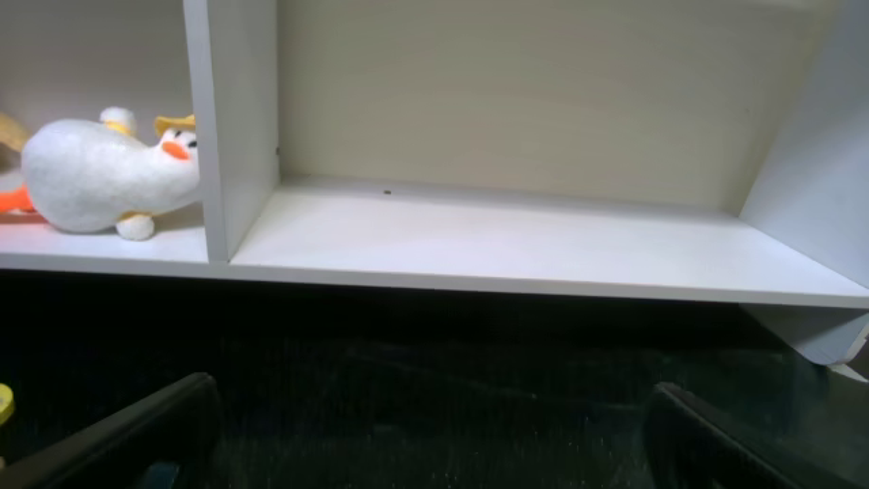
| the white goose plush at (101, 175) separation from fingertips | 29 centimeters. |
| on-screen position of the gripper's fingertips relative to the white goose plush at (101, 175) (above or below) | Below. |
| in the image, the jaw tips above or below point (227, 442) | Above. |
